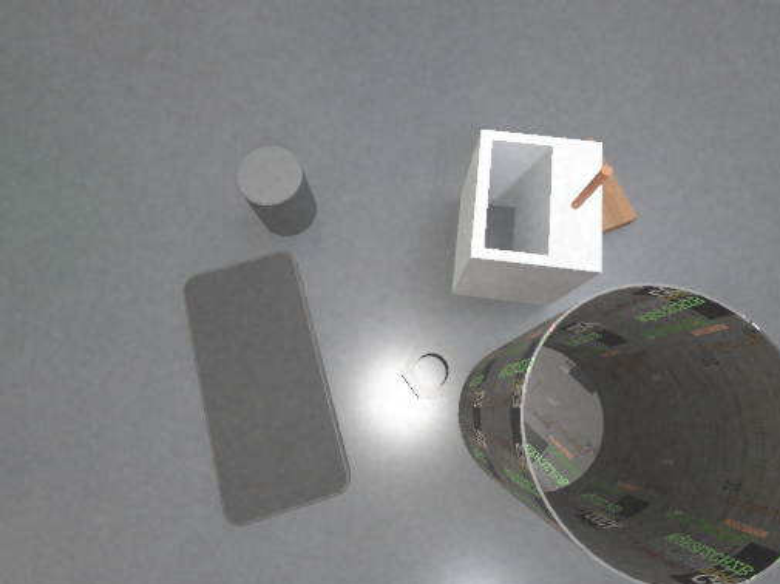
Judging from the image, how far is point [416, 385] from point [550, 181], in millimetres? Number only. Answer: 137
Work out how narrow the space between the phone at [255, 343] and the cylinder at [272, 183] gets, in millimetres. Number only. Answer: 13
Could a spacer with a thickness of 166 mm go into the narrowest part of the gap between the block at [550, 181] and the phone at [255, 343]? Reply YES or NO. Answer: NO
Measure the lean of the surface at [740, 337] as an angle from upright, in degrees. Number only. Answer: 0
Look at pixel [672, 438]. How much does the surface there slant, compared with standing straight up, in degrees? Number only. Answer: 0
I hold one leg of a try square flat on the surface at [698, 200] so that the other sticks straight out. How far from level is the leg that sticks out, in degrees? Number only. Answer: 90
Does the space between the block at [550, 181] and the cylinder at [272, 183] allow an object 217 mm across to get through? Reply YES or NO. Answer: NO
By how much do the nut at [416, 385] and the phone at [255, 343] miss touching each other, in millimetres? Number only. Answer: 46
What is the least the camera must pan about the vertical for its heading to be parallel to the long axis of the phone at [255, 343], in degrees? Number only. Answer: 14
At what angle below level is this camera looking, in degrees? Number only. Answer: 75
